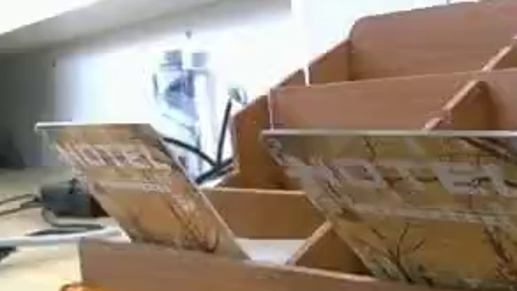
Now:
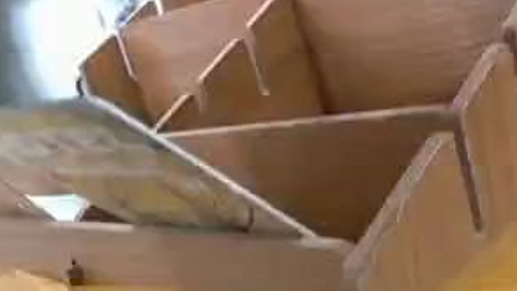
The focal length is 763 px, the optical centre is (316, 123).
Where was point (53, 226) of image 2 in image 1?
[258, 266]
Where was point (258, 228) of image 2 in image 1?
out of view
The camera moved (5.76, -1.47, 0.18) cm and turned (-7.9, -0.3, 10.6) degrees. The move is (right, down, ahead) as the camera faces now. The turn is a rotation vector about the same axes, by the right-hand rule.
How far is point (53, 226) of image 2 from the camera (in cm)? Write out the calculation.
In image 1: (258, 266)
Lens distortion: small
Without the rotation = (258, 266) rotated by (7.9, 0.3, -10.6) degrees = (280, 167)
Shift in x = 280 - 53 = 227 px
Pixels from centre = 280 - 316 = -36 px
Depth = (focal length * move right - pixels from centre * move ahead) / shift = (763 * 5.76 - (-36) * 0.18) / 227 = (4394.88 - (-6.48)) / 227 = 4401.36 / 227 = 19.4 cm
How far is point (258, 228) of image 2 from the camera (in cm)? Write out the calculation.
In image 1: out of view, so can't triangulate
Depth: about 13.3 cm
